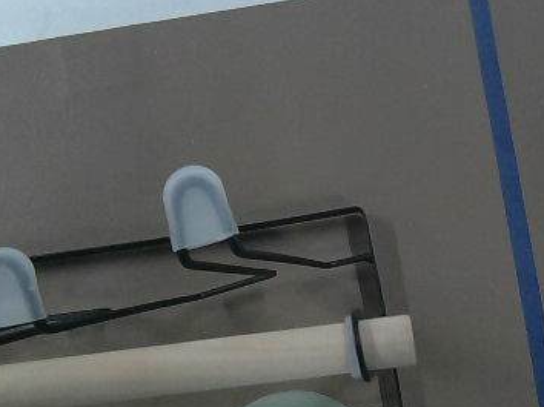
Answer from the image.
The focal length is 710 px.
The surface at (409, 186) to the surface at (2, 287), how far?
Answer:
214 mm
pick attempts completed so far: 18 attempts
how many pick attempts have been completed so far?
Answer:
18 attempts have been completed so far.
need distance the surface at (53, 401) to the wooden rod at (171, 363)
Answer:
35 mm
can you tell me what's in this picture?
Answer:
a black wire rack with light blue rounded tips sits on a grey-brown surface with a pale wooden rod across it, a bit of something pale green at the bottom edge and a strip of blue tape on the right.
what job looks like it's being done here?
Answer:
it's not clear from this one view, but it may involve handling the rack or the rod lying on the surface.
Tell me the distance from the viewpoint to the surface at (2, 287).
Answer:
230 mm
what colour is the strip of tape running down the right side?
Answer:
the strip of tape is blue.
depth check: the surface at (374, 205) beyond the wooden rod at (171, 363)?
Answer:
yes
